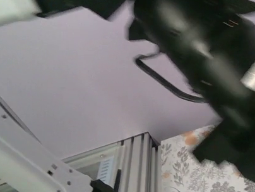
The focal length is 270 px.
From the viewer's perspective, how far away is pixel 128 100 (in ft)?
2.216

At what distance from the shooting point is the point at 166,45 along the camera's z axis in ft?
0.587

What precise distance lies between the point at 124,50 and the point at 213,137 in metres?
0.482

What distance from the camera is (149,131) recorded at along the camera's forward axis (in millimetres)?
717

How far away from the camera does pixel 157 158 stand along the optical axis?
2.035 ft

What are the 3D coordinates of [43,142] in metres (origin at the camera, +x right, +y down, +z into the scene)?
(-0.223, 0.128, 0.774)

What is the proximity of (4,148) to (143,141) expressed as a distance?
405 millimetres

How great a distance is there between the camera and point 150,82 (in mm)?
640

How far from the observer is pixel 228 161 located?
14.3cm

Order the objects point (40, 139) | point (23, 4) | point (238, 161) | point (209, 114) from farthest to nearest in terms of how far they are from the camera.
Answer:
point (40, 139) > point (209, 114) > point (23, 4) > point (238, 161)

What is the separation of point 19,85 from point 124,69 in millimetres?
252

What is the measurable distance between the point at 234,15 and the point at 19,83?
0.609 meters

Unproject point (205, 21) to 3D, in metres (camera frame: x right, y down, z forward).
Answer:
(0.047, -0.044, 0.159)

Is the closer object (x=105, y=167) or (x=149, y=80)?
(x=149, y=80)

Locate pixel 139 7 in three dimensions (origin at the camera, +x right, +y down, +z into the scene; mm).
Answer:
(9, -59, 187)

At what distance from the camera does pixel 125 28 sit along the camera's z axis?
0.583m

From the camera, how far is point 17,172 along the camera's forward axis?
13.70 inches

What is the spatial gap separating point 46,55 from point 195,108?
364mm

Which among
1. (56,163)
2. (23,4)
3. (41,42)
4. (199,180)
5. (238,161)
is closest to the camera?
(238,161)

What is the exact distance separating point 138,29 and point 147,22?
0.071ft

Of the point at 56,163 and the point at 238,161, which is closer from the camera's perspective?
the point at 238,161

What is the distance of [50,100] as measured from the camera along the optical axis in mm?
699

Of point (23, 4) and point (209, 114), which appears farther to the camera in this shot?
point (209, 114)
